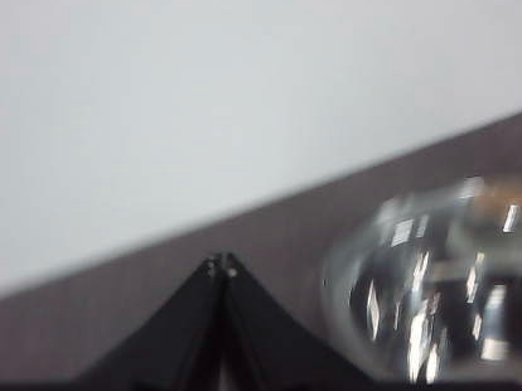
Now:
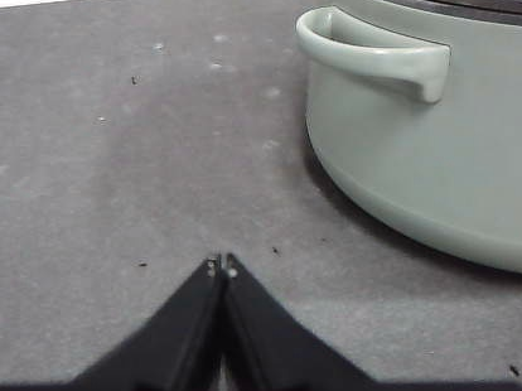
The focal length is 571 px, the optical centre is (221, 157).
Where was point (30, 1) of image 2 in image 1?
[59, 276]
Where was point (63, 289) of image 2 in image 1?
out of view
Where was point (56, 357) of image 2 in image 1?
out of view
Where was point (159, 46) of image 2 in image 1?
hidden
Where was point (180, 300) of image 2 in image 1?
on the gripper
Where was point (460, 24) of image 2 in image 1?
out of view
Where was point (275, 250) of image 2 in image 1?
out of view
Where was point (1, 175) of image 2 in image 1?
out of view
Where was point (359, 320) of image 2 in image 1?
out of view
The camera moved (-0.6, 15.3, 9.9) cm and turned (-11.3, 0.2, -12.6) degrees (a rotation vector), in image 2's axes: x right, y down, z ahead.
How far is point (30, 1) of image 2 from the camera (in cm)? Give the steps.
Match in image 1: (59, 276)
Lens distortion: small
With the camera's turn undone = (59, 276) rotated by (11.3, -0.2, 12.6) degrees = (50, 125)
Disparity in y = 125 − 1 = 124 px
Pixels from centre = 125 − 157 = -32 px
Depth = (focal length × move down − pixels from centre × move ahead) / disparity = (571 × 15.3 − (-32) × 9.9) / 124 = (8736.3 − (-316.8)) / 124 = 9053.1 / 124 = 73.0 cm
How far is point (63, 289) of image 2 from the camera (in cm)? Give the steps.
Match in image 1: out of view, so can't triangulate
Depth by eye ≈ 29.5 cm
